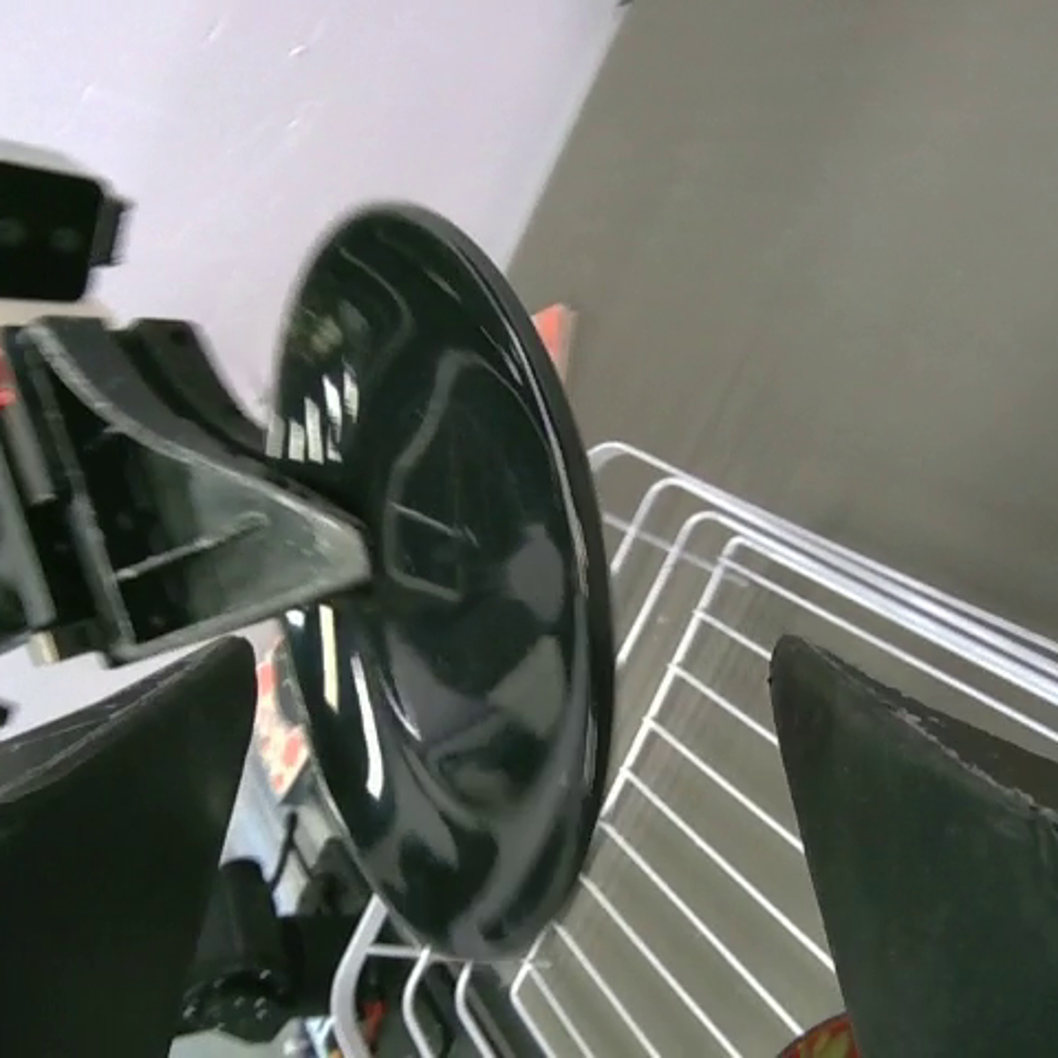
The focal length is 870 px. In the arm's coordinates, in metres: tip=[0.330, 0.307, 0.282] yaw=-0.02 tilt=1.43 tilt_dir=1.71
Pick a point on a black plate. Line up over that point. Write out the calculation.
Black plate: pixel (455, 684)
Where the gripper would land: (1048, 826)
Offset right in the picture ≈ -0.037 m
Offset up in the picture ≈ 0.007 m
Picture right, in the arm's axes = (cos(yaw), sin(yaw)) = (cos(-0.02), sin(-0.02)) = (1.000, -0.020)
Picture up, in the arm's axes = (-sin(yaw), cos(yaw)) = (0.020, 1.000)
Move = offset right * picture right + offset up * picture up = -0.037 * (1.000, -0.020) + 0.007 * (0.020, 1.000) = (-0.037, 0.008) m
Target = tip + move = (0.330, 0.307) + (-0.037, 0.008) = (0.293, 0.315) m
Length of the move = sqrt((-0.037)^2 + 0.008^2) = 0.038 m
Already lined up (within 0.02 m)? 0.038 >= 0.02, so no
